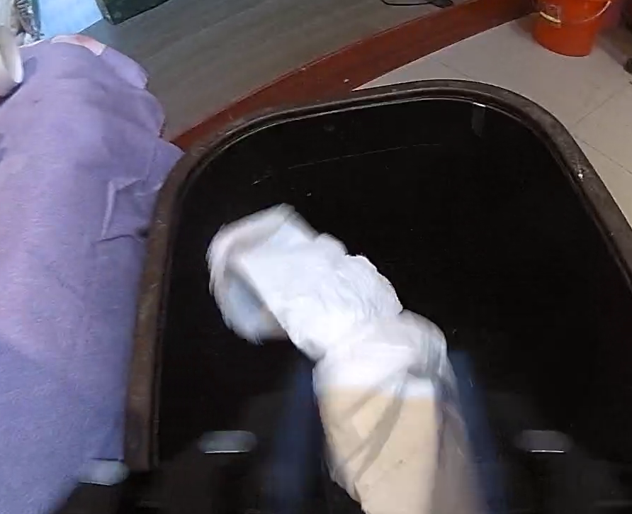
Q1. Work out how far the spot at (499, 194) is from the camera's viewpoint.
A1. 0.239 metres

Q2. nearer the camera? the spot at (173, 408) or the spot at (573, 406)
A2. the spot at (173, 408)

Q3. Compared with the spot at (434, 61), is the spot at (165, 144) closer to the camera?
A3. yes

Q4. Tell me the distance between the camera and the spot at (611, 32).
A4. 1.306 metres

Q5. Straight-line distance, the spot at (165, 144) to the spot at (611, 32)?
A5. 1.858 metres

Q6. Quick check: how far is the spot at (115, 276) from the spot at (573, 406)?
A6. 0.230 metres

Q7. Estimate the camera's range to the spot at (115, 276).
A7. 0.172 metres

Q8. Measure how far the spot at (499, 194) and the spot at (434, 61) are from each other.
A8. 1.266 metres

